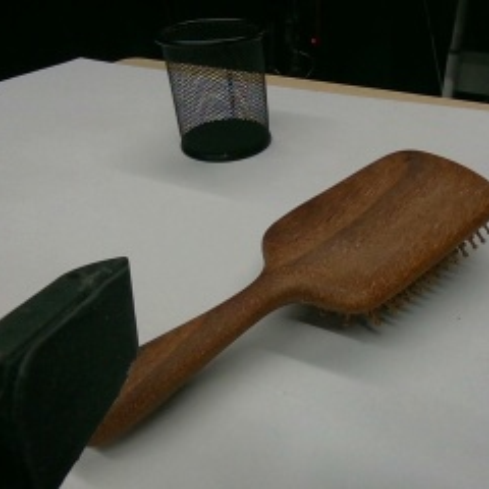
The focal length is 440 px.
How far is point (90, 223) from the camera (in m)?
0.31
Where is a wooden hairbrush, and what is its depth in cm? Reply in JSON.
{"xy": [371, 233], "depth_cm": 21.9}
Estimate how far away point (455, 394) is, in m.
0.20
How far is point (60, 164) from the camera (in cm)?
38.5
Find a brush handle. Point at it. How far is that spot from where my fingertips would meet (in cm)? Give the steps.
Where the fingertips would meet: pixel (341, 269), depth ≈ 11.2 cm
Brush handle: pixel (180, 351), depth ≈ 18.4 cm
Ahead = object depth - fingertip depth = 18.4 - 11.2 = 7.2 cm
Right of the fingertips ≈ -6.2 cm
Down from the fingertips ≈ 3.8 cm
Straight-line distance = √(ahead² + right² + down²) = √(7.2² + (-6.2)² + 3.8²) = 10.2 cm
